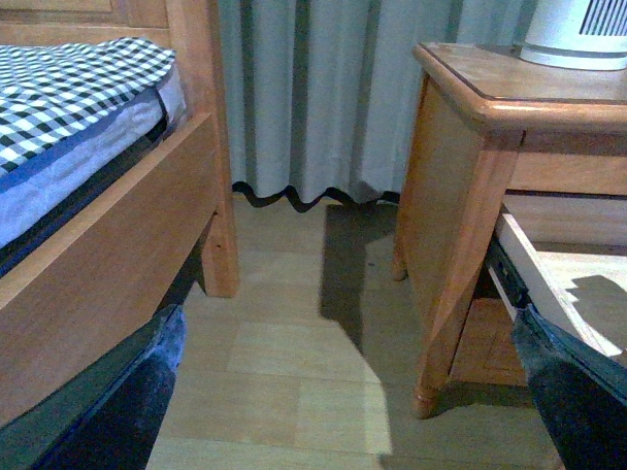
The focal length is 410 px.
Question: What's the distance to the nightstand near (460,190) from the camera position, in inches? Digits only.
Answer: 18

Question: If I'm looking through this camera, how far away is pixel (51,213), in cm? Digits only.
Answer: 33

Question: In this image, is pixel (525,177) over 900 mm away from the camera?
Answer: No

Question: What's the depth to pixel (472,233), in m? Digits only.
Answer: 0.44

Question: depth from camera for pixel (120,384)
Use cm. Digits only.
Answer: 7

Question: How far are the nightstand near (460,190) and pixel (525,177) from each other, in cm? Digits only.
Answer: 7

